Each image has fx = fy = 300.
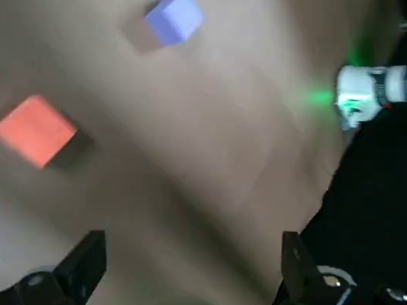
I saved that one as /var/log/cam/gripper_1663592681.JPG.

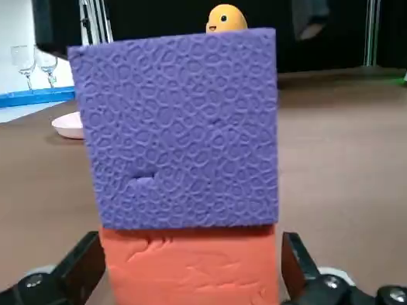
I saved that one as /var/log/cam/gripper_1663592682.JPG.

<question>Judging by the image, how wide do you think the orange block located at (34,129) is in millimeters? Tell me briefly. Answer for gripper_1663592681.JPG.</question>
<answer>In reality, the orange block located at (34,129) is 69 mm wide.</answer>
